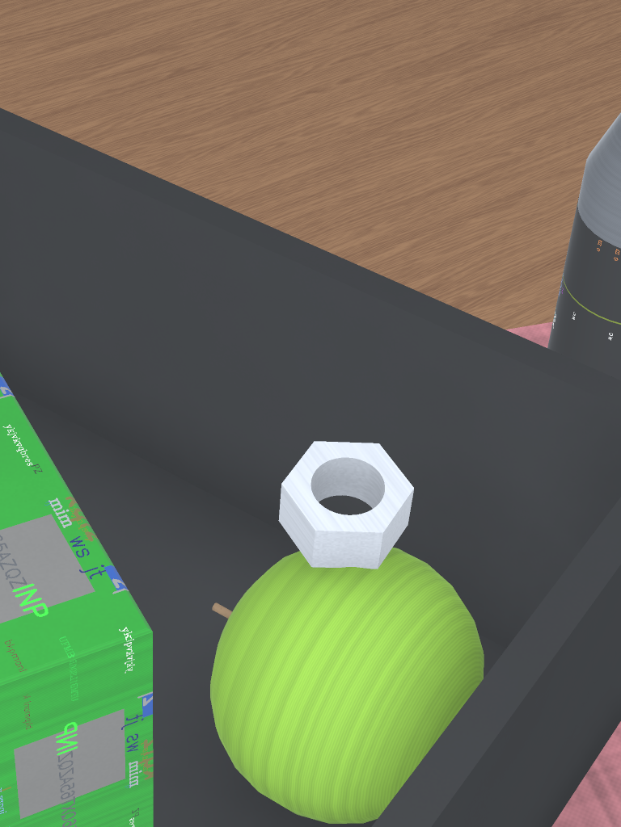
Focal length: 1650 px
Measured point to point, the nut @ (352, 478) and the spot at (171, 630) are 0.106 m apart.
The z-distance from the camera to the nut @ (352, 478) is 0.472 m.
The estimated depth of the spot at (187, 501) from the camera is 0.589 m.
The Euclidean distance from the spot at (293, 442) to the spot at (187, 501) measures 0.058 m.
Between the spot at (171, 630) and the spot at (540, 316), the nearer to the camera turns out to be the spot at (171, 630).
